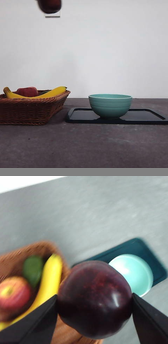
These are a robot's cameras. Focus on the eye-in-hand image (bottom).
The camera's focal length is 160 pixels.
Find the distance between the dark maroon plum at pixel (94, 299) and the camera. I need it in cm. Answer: 10.2cm
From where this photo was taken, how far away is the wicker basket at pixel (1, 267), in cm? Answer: 40.6cm
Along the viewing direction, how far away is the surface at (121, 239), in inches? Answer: 20.8in
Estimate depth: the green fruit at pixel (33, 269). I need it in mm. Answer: 393mm
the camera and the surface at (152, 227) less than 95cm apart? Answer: Yes
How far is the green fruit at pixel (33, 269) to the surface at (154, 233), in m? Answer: 0.420m
